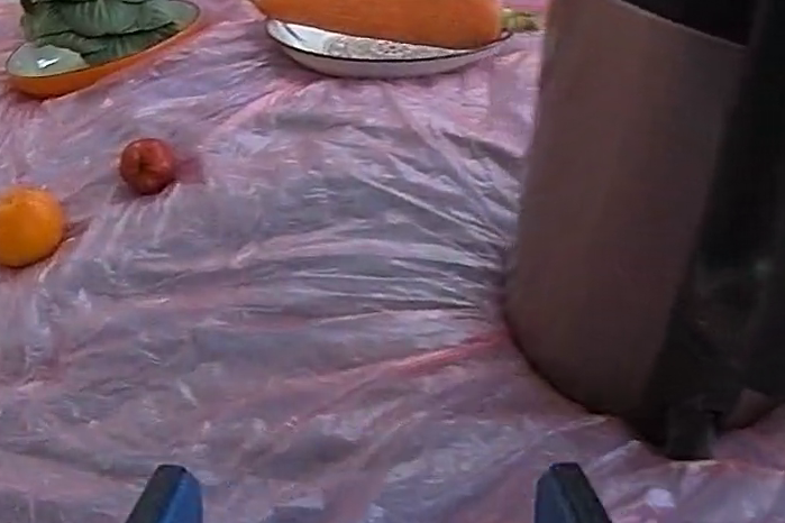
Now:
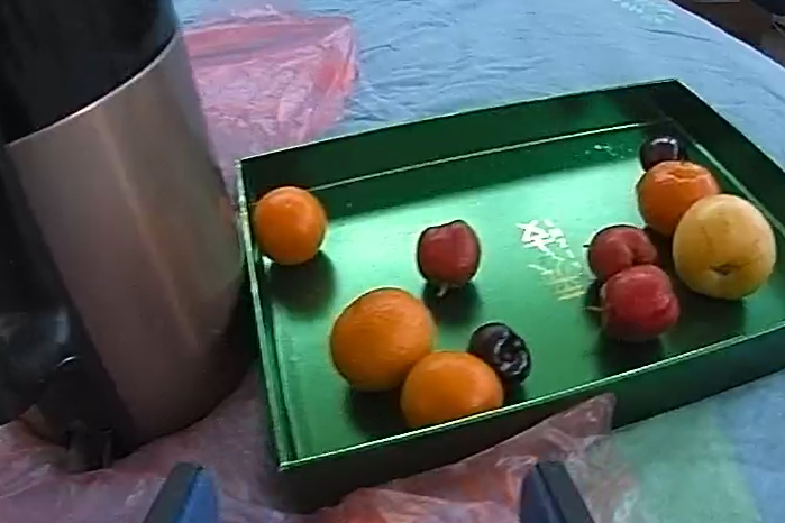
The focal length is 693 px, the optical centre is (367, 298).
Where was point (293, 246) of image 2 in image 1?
out of view
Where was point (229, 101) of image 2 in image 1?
hidden
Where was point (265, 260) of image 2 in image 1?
out of view
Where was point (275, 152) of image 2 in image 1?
out of view
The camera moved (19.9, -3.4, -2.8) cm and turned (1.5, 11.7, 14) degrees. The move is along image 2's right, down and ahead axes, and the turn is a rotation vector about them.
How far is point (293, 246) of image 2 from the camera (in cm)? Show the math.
Same point in image 1: out of view, so can't triangulate
Estimated depth ≈ 35.3 cm
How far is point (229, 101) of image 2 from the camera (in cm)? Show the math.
Same point in image 1: hidden, so can't triangulate
Estimated depth ≈ 49.1 cm
